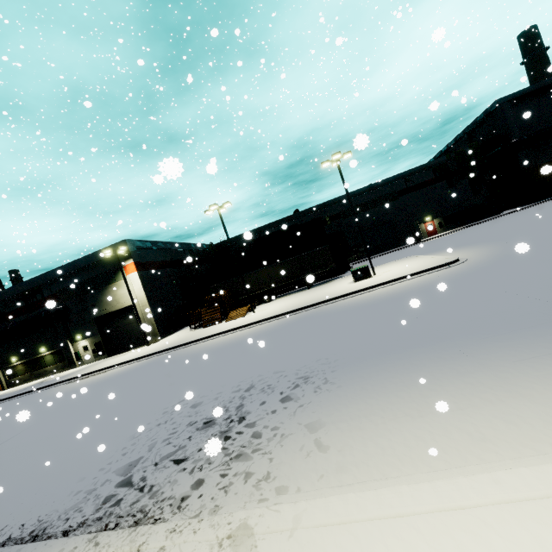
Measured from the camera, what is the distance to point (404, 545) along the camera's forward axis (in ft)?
8.94

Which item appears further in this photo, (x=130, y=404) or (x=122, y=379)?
(x=122, y=379)

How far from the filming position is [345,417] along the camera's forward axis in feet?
18.3

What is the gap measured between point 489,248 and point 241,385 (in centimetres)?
1859

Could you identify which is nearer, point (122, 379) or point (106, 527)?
point (106, 527)

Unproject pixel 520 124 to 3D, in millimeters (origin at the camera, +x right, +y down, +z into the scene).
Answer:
(35188, -21783, 39719)

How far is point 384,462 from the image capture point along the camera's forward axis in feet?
13.6

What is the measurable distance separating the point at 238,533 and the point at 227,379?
22.7 feet

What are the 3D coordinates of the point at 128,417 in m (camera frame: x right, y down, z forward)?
(-5.27, 5.06, 9.84)

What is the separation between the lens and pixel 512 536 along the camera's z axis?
251cm

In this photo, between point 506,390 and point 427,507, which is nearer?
point 427,507

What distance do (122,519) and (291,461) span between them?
10.3 feet

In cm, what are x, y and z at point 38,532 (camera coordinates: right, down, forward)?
(-455, 491, 528)

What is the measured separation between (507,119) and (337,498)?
179 feet

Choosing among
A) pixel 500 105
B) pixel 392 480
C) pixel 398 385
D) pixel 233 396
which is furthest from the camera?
pixel 500 105

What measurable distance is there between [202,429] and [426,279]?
1407cm

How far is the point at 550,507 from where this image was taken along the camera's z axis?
2.63 metres

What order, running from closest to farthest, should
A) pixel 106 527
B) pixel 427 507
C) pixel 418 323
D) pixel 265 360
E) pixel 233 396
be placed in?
pixel 427 507
pixel 106 527
pixel 233 396
pixel 418 323
pixel 265 360

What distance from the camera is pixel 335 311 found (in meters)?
15.3

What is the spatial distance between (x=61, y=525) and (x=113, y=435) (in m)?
3.61

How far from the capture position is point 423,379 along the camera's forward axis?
5059 millimetres

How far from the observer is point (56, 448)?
9.23 metres

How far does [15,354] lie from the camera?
32.3 metres
